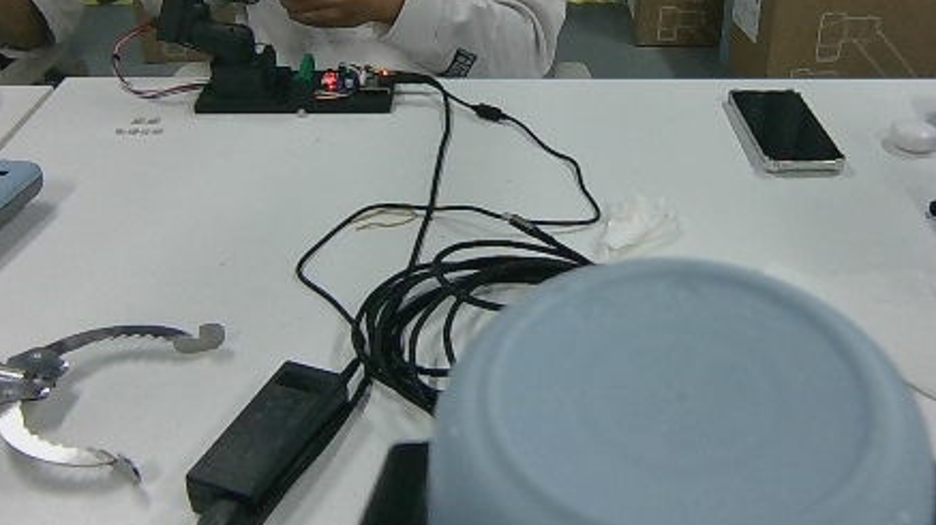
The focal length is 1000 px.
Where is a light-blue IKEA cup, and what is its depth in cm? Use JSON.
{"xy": [677, 455], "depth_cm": 10.8}
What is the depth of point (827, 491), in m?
0.10
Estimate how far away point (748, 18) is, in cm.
276.0
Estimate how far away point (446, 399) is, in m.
0.12
